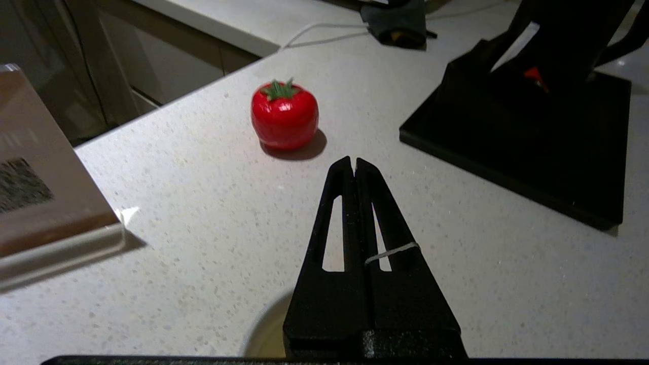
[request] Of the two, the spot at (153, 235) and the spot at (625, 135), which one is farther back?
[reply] the spot at (625, 135)
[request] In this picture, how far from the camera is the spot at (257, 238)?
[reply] 0.304 meters
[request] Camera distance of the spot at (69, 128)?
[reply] 1.408 meters
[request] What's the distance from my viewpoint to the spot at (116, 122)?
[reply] 1.507 meters
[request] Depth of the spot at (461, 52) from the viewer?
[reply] 0.588 meters
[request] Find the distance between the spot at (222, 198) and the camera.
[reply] 0.333 meters
